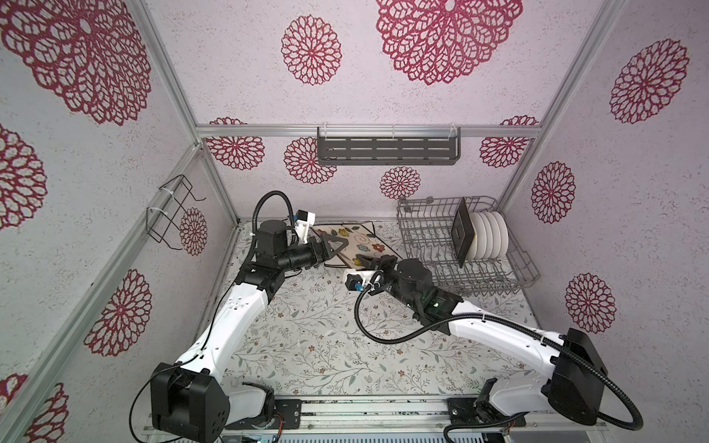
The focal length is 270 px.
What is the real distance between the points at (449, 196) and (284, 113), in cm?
74.1
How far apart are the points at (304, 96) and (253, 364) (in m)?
0.854
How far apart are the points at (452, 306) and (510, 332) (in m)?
0.111
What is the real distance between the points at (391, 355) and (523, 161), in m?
0.863
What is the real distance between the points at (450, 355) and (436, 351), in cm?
4.3
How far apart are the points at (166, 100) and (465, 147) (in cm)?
100.7
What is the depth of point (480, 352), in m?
0.868
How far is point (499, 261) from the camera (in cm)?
108.3
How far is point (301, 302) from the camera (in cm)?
98.0
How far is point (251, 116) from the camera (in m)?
0.923
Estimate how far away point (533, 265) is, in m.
0.976
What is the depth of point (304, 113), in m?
0.915
